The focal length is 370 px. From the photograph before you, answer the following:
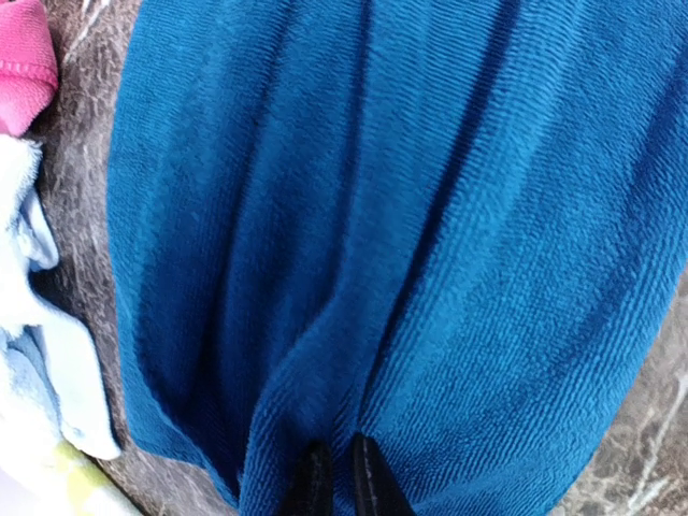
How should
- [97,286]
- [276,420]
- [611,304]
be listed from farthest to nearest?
[97,286] → [276,420] → [611,304]

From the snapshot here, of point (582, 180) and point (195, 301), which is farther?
point (195, 301)

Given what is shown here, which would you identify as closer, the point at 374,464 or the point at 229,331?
the point at 374,464

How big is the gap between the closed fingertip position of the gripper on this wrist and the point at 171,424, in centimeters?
5.4

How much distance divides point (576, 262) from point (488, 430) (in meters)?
0.044

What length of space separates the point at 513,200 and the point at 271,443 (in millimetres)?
79

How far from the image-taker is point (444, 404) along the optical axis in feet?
0.267

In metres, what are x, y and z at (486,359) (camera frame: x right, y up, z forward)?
(0.035, -0.023, 0.077)

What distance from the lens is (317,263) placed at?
87 mm

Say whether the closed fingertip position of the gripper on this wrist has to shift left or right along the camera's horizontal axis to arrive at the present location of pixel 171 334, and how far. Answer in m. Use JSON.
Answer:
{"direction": "left", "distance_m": 0.049}

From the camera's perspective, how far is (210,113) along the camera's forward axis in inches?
3.32

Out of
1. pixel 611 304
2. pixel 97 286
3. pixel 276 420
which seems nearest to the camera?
pixel 611 304

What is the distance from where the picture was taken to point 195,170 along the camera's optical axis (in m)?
0.088

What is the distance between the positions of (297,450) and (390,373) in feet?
0.101

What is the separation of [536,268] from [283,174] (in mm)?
61

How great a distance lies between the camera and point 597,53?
2.20 inches

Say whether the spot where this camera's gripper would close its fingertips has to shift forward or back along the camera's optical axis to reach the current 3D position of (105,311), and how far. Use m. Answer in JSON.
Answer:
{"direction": "forward", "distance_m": 0.039}

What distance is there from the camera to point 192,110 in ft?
0.282

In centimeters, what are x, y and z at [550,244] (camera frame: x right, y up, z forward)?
(4.6, 0.3, 6.9)

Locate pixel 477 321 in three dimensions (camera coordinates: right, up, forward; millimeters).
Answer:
(32, -14, 77)

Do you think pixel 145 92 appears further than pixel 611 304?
Yes

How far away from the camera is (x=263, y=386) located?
0.095 meters

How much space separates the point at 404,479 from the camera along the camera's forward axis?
87 mm

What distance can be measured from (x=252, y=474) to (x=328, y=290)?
5.2 cm

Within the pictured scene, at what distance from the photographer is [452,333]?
0.079 metres

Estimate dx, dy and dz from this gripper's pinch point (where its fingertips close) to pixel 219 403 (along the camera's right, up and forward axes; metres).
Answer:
(-0.037, 0.011, 0.009)
